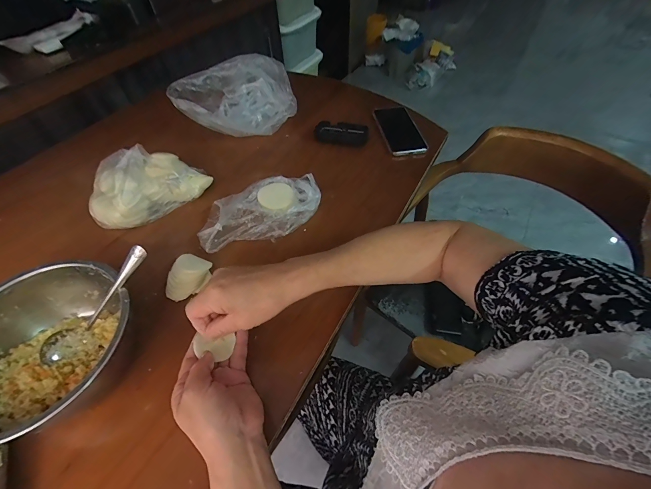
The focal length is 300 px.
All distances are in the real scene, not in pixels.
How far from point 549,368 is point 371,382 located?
0.461 metres

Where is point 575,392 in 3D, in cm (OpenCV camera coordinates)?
(14.8, 8.8, 18.1)

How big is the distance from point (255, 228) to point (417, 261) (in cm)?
25.6

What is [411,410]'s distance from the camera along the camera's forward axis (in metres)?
0.269

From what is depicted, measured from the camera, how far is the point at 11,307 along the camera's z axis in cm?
36.7

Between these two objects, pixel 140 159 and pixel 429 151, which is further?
pixel 429 151

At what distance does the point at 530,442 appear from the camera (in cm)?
18.6

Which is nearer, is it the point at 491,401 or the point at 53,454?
the point at 491,401

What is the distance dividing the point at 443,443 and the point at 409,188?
1.570 feet

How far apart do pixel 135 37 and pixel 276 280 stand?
0.894 metres

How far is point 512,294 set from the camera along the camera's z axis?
10.46 inches

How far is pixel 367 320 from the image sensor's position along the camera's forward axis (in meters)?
1.245

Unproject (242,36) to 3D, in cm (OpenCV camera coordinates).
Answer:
(-32.2, -80.9, 118.3)

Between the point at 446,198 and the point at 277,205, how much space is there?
1.493 meters

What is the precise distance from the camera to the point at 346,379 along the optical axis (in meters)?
0.628

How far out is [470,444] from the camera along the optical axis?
20.5cm

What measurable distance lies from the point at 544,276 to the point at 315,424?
55.0 centimetres

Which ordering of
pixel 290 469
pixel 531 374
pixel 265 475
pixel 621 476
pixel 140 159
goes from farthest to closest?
pixel 290 469 → pixel 140 159 → pixel 265 475 → pixel 531 374 → pixel 621 476

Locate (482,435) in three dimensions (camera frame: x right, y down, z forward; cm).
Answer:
(10.5, 12.8, 20.4)

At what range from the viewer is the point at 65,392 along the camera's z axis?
0.328 metres

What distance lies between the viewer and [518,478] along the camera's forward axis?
0.175m

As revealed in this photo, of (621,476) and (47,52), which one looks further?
(47,52)

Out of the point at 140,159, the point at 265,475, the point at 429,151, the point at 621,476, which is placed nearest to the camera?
the point at 621,476
